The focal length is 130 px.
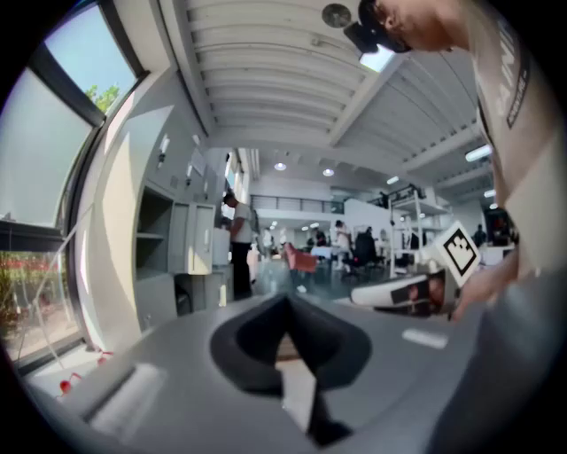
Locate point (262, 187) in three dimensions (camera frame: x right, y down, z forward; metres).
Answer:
(-1.063, -1.874, 6.004)

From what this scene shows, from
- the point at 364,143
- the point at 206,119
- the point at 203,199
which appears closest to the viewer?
the point at 203,199

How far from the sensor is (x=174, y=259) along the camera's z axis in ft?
2.124

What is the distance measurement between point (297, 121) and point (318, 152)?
61.5 cm

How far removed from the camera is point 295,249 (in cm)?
296.5

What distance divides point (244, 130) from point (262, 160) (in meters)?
4.383

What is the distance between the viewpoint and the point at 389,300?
129mm

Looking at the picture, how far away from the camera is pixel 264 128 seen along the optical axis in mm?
1803

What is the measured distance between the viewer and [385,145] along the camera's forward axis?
1941mm

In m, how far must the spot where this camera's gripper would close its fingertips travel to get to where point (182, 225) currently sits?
0.846

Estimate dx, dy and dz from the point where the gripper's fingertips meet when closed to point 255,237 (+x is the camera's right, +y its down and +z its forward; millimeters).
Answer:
(-503, 106, 2056)

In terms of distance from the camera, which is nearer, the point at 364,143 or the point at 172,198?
the point at 172,198

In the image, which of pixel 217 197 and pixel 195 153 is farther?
pixel 217 197

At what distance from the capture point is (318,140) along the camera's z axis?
192.7 centimetres

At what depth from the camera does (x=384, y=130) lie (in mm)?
1584

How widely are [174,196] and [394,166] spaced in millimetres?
3579

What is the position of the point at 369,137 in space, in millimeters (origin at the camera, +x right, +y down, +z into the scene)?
(1480, -1578, 1838)

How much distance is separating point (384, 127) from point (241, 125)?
2.258 m

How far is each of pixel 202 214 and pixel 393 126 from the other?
2.779m

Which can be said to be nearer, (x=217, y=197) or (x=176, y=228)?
(x=176, y=228)

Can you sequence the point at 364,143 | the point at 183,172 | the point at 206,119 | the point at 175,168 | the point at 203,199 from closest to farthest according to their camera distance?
the point at 175,168, the point at 183,172, the point at 203,199, the point at 206,119, the point at 364,143

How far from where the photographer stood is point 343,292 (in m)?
2.303

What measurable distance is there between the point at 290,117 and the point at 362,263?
3.418 metres

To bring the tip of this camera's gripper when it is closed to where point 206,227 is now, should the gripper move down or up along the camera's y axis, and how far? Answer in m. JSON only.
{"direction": "up", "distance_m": 0.055}

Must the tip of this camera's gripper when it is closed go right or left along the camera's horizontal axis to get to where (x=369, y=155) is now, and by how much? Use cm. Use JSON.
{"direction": "right", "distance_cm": 159.7}

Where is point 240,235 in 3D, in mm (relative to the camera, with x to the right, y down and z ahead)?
(-691, 120, 1981)

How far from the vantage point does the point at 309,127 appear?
1.830 meters
